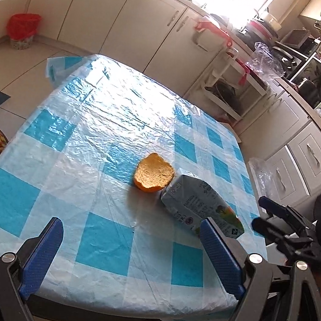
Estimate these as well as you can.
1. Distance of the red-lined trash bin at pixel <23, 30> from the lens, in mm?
Somewhere near 767 millimeters.
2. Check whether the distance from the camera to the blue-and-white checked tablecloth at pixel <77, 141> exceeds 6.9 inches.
yes
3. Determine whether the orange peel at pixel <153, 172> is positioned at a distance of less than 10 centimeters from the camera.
no
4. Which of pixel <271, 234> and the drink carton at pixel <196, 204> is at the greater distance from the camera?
It's the drink carton at pixel <196, 204>.
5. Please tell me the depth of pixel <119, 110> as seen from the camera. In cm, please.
About 31.9 centimeters from the camera.
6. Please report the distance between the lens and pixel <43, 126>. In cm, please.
20.3 centimeters, roughly.
